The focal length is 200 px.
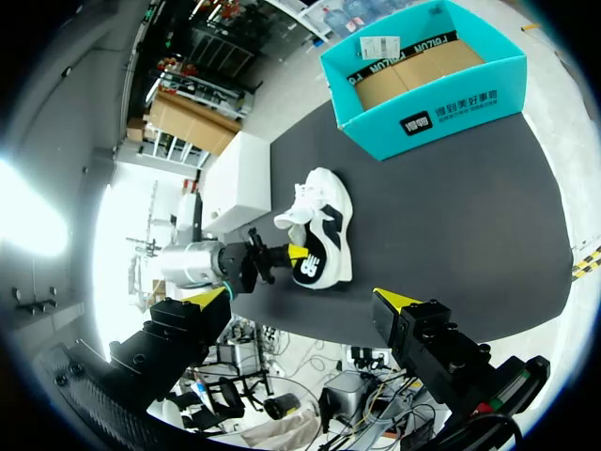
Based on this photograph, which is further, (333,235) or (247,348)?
(247,348)

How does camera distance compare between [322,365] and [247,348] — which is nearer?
[322,365]

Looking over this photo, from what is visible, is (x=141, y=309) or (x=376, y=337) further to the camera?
(x=141, y=309)

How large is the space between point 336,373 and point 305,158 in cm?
147.9

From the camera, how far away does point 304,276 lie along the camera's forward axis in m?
0.404

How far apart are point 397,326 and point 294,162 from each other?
620 mm

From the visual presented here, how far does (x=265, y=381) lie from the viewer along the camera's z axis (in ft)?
5.309

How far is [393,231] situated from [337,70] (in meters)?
0.444

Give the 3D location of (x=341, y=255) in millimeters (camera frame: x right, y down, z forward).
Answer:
(85, 73, 424)

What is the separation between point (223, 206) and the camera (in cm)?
71.7

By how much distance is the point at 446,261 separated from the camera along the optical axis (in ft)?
0.940

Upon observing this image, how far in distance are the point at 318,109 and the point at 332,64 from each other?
0.640ft

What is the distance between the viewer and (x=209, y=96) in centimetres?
275.4

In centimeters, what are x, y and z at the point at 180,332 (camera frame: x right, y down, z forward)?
(-5.0, 4.5, 6.1)

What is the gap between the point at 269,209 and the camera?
2.249 feet

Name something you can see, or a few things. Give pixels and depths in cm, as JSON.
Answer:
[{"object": "shoe", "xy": [324, 226], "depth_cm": 41.4}, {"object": "shoebox", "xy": [423, 79], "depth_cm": 32.7}]

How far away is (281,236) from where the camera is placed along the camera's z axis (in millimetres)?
631

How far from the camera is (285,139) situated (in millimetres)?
701
